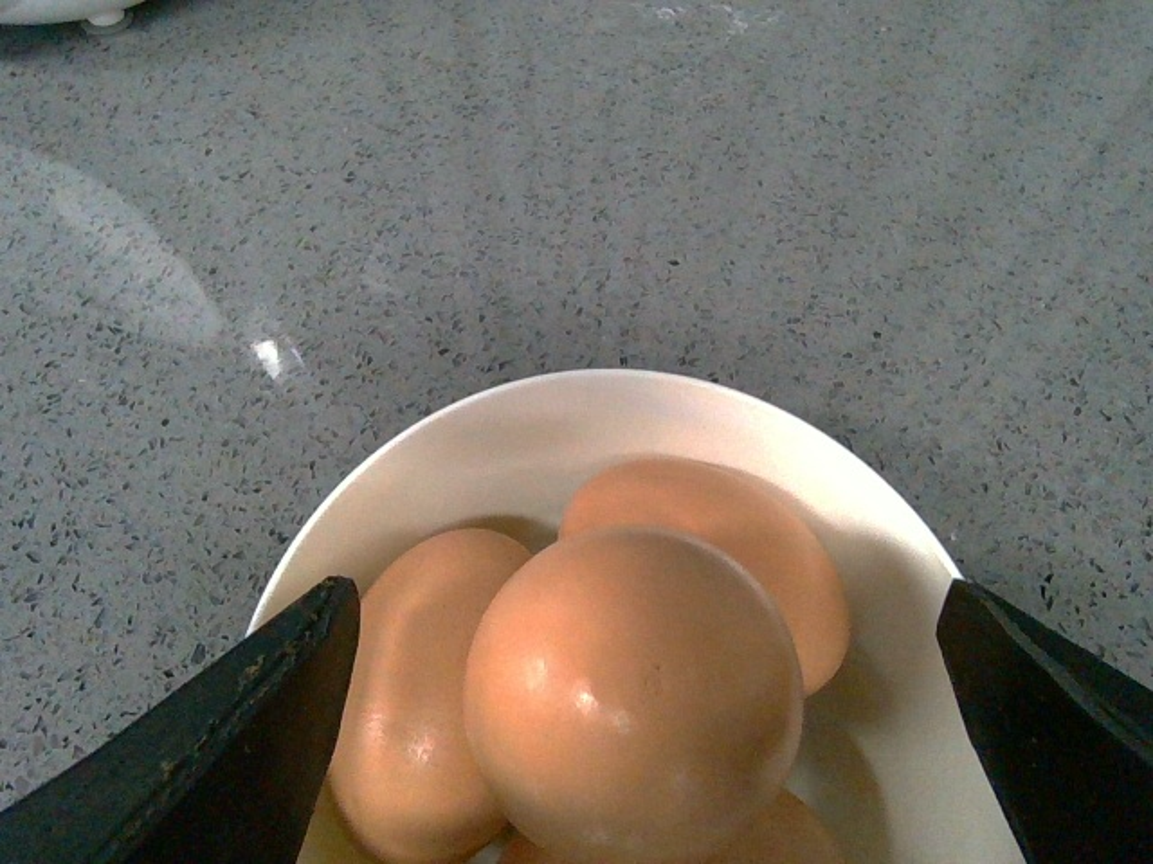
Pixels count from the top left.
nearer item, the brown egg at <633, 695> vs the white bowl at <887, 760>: The brown egg
